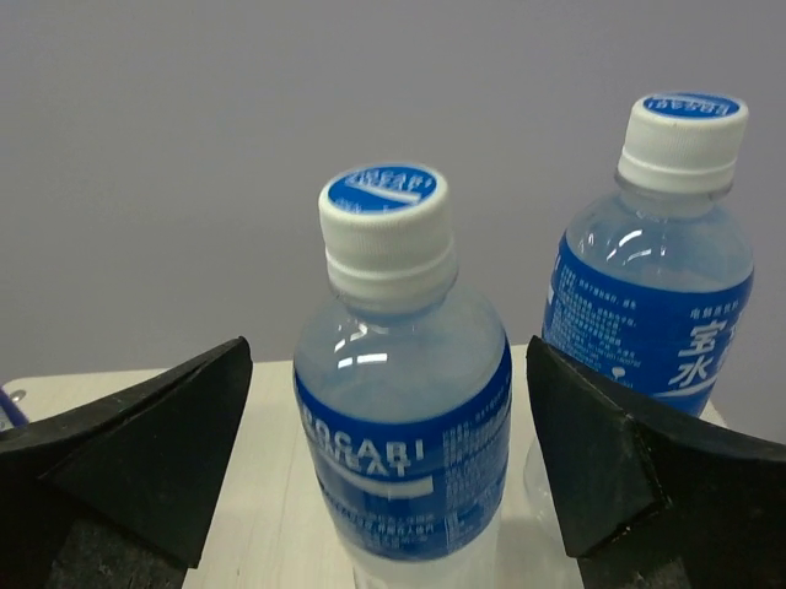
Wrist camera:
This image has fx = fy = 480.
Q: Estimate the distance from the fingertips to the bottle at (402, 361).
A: 3.9 centimetres.
